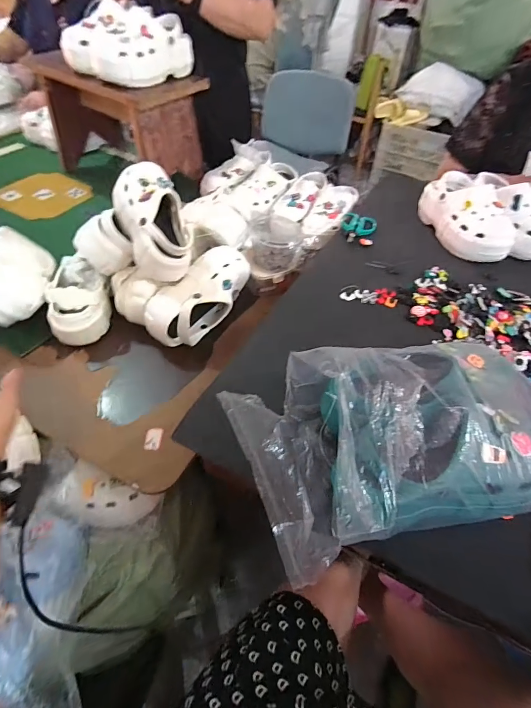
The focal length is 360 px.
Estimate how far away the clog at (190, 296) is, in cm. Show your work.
Endpoints: (153, 338), (244, 257)
Physical size ≈ 24.7 cm
Size in pixels = √((244 - 153)² + (338 - 257)²) = 122 px
Distance from the camera = focal length × physical size / size in pixels = 360 × 24.7 / 122 = 72.9 cm
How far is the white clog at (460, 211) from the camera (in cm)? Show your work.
Endpoints: (418, 217), (509, 217)
Physical size ≈ 20.4 cm
Size in pixels = 509 - 418 = 91 px
Distance from the camera = focal length × physical size / size in pixels = 360 × 20.4 / 91 = 80.7 cm
